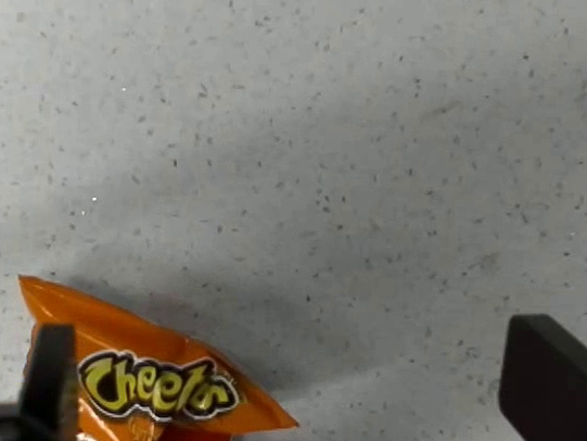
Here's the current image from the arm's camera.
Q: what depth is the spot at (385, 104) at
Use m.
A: 0.344
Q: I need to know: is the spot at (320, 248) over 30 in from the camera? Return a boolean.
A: False
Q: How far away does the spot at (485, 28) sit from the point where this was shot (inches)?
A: 13.7
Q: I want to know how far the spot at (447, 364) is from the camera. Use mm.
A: 378
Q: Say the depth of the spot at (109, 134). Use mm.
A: 318
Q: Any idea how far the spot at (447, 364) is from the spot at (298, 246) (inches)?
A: 3.6
